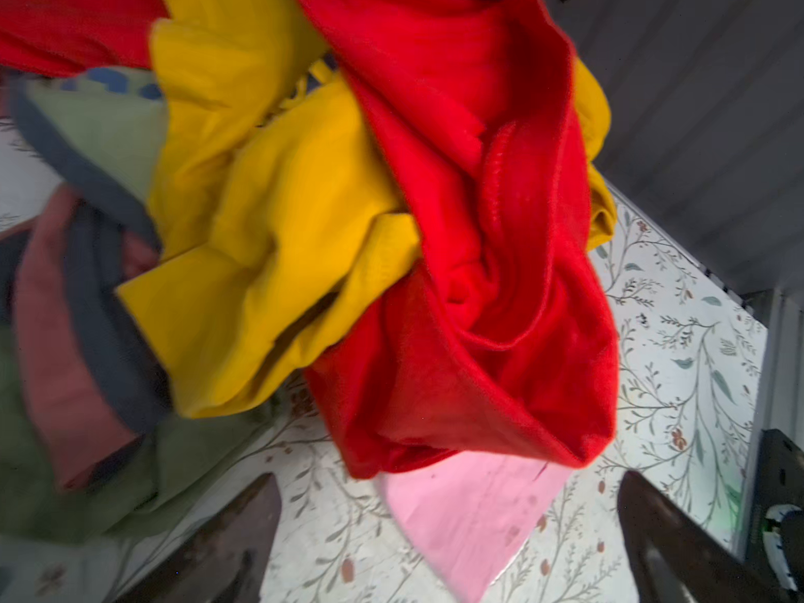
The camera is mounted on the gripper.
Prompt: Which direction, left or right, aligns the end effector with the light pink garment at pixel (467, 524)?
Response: Right

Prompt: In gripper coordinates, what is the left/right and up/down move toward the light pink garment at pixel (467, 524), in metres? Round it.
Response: Right: 0.01 metres, down: 0.13 metres

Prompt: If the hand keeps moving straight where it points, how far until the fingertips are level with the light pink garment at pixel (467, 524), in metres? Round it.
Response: About 0.07 metres

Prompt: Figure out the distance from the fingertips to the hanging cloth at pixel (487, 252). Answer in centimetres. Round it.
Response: About 7 centimetres

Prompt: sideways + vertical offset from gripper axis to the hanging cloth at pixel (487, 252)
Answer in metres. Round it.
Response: Right: 0.02 metres, up: 0.04 metres

